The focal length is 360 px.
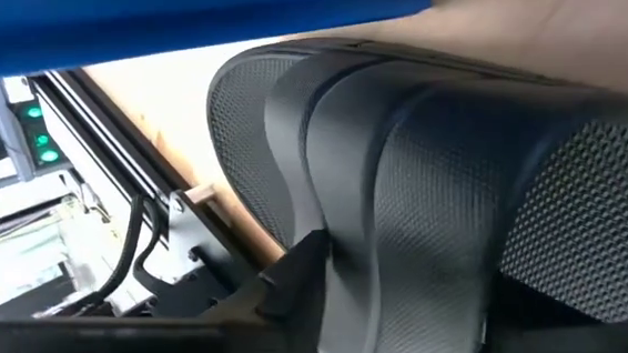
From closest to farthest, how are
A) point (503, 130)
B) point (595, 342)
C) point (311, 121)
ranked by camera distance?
point (595, 342), point (503, 130), point (311, 121)

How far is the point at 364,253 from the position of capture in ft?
0.304

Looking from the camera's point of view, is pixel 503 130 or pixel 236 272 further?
pixel 236 272

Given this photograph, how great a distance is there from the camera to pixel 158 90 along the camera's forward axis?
0.264 metres

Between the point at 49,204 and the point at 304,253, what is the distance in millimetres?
4886

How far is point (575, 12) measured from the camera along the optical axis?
0.289ft

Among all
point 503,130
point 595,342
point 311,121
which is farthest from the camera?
point 311,121

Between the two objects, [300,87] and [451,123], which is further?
[300,87]

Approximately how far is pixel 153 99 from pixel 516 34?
249mm

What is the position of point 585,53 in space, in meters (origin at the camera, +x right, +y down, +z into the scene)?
(0.070, -0.032, 0.090)

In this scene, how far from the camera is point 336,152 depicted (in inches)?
3.56

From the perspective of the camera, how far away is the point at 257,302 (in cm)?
6.2

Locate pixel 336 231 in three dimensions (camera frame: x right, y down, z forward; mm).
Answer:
(6, 15, 99)

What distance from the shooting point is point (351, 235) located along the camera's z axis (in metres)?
0.095

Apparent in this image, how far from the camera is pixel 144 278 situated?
230mm

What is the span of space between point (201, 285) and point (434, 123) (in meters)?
0.189

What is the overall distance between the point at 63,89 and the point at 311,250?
0.360 m

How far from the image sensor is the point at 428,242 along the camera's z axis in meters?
0.075

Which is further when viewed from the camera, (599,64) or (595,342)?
(599,64)

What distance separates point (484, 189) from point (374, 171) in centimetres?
2.5

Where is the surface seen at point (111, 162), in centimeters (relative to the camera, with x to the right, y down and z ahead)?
(-19.0, -1.3, 34.3)

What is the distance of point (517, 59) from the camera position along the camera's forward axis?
0.328ft

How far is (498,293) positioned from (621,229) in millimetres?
38
